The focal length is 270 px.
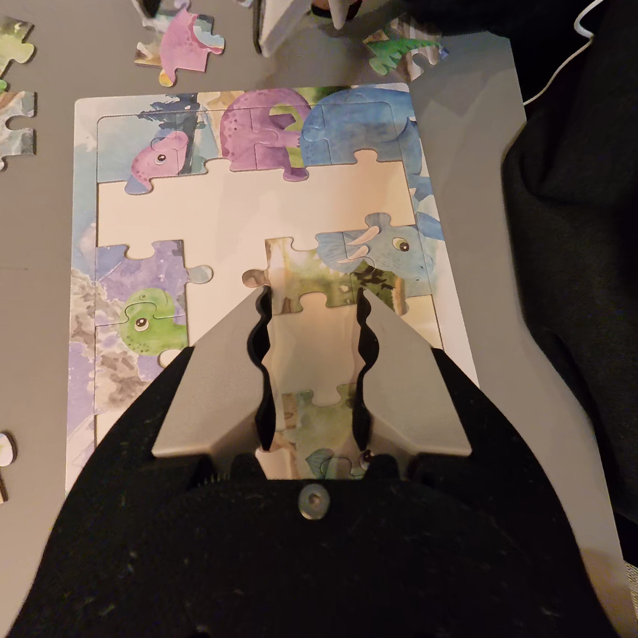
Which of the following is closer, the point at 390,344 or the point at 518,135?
the point at 390,344

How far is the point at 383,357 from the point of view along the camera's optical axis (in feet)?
0.296

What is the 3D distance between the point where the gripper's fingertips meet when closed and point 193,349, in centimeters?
7.8

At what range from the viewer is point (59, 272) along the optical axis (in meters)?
0.148

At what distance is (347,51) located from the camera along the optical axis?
18.9 centimetres

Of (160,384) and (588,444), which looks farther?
(588,444)

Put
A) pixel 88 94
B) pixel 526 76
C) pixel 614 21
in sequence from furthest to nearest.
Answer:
pixel 526 76
pixel 88 94
pixel 614 21

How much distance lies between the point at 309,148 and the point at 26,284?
0.180 metres

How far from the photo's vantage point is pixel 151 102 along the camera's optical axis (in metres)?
0.171

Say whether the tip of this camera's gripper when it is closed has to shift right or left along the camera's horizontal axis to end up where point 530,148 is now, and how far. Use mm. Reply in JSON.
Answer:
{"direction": "right", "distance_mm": 135}

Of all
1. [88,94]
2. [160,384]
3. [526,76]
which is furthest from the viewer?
[526,76]

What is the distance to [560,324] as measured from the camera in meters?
0.148

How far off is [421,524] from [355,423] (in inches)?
3.72

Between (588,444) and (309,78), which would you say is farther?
(309,78)

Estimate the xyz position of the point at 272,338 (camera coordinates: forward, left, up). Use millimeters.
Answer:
(148, 25, -11)

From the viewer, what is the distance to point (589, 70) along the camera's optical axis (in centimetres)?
14.3

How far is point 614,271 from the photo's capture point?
135 mm

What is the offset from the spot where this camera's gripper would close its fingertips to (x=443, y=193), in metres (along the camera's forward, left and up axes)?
(0.020, -0.080, 0.067)

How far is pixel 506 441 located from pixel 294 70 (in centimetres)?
24.0

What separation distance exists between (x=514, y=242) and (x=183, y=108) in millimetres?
227

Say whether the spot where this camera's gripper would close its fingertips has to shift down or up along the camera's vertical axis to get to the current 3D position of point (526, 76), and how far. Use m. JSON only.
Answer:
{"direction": "up", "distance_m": 0.171}

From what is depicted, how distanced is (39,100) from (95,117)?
0.036 m

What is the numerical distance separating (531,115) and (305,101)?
0.512 feet

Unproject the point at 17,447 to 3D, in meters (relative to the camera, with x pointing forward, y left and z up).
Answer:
(0.131, 0.147, -0.063)

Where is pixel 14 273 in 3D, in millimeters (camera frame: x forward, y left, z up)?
(146, 166, 25)

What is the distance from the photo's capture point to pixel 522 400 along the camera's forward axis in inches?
5.95

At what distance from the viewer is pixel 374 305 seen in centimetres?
11.8
